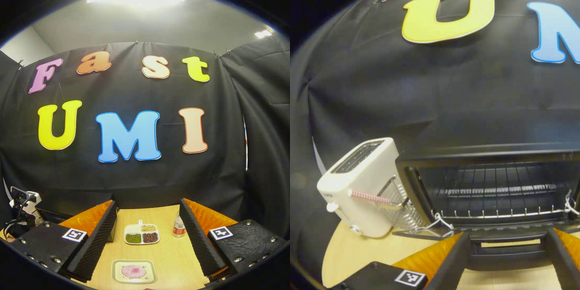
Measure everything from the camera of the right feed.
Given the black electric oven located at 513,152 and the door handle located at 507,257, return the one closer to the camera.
The closer one is the door handle.
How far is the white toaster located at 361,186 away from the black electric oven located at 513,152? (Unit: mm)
They're about 283 mm apart.
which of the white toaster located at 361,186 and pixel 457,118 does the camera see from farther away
It would be pixel 457,118.
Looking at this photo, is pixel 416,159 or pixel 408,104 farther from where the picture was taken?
That would be pixel 408,104.
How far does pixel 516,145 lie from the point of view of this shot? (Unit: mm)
Somewhere near 188 mm.
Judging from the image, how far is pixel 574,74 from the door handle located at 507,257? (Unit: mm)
579 mm or so.
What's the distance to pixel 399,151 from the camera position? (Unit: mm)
Estimated at 639 mm.
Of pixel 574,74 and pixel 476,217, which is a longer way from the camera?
Pixel 574,74 is further.
